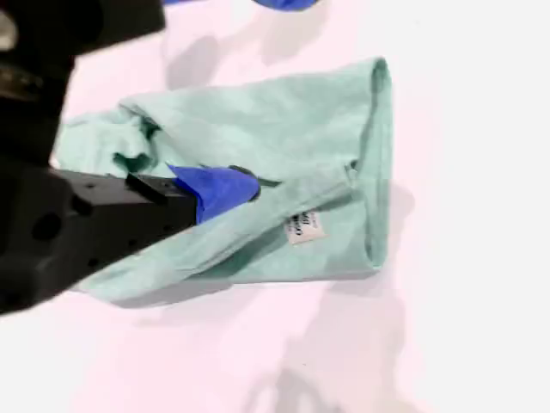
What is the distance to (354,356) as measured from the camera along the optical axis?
16.7 centimetres

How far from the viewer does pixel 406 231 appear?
15.6 centimetres

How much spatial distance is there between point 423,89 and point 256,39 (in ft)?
0.353

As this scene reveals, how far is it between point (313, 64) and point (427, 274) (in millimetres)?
124

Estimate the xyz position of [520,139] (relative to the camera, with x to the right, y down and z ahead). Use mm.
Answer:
(82, -24, 136)

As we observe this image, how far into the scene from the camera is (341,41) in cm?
18.1

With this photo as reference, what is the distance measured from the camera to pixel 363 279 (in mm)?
167

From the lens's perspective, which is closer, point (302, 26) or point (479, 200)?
point (479, 200)

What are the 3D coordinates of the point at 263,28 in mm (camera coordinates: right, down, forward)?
(-17, -106, 212)

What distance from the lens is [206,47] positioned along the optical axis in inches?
9.42

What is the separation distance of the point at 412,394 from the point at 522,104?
130 millimetres

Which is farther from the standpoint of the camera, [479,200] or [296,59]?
[296,59]

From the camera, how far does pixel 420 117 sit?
157mm

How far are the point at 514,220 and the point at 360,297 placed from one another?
71 millimetres

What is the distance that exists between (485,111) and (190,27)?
0.198 m

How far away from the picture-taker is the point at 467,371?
5.55 inches

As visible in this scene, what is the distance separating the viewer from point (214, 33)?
0.775 ft

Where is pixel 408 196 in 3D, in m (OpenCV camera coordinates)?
(0.048, -0.001, 0.156)

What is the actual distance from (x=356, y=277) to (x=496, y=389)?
0.214ft

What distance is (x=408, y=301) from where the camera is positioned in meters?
0.154
